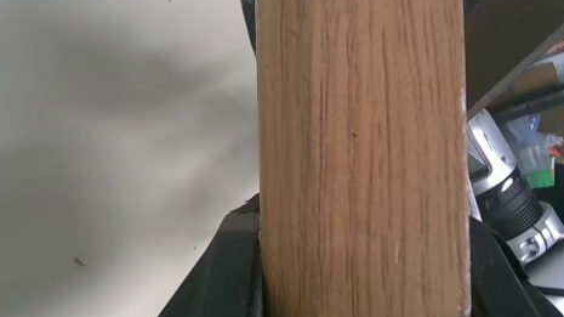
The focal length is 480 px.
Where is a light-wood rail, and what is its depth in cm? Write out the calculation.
Pixel: (362, 169)
Edge pixels: (261, 171), (464, 166)
Span in pixels = √((464 - 261)² + (171 - 166)²) = 203 px
Real span ≈ 3.0 cm
Distance = focal length × real span / span in pixels = 480 × 3.0 / 203 = 7.1 cm
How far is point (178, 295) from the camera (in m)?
0.068
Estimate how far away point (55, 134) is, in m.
0.227
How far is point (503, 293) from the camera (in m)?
0.066
